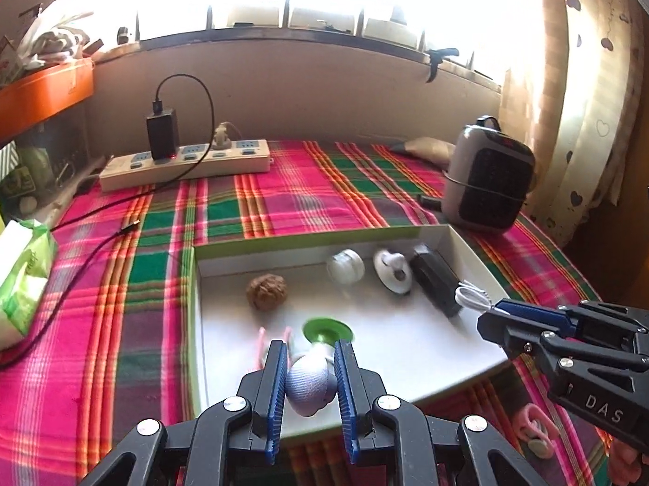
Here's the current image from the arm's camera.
Assuming they are the same real size, which would fill more of this camera's frame, the power strip or the walnut?
Options: the walnut | the power strip
Answer:
the walnut
Suppose a depth sensor's output is colored so far things are bright and near things are dark. Which of the power strip or the walnut shows up darker?
Options: the power strip | the walnut
Answer:
the walnut
In a NumPy image array indexed as img[row, col] with row 0 at the top, is the row index of the walnut smaller than that of the power strip?
Options: no | yes
Answer:
no
